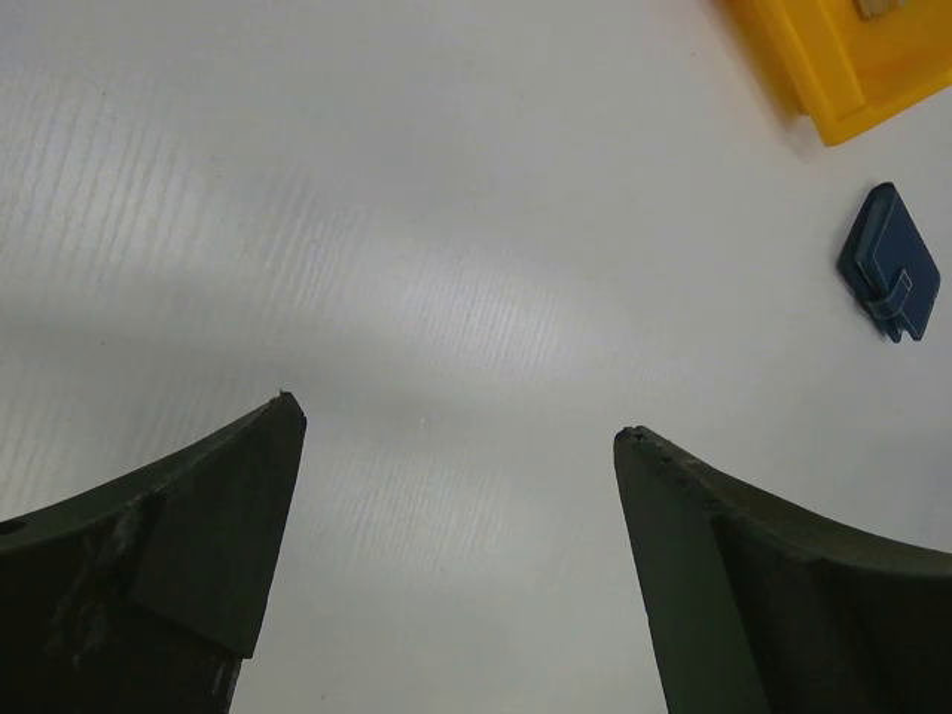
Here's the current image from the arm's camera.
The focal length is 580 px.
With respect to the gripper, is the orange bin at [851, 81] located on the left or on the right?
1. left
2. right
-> 2. right
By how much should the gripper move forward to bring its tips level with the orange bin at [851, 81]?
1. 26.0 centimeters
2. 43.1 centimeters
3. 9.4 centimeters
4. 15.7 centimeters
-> 1. 26.0 centimeters
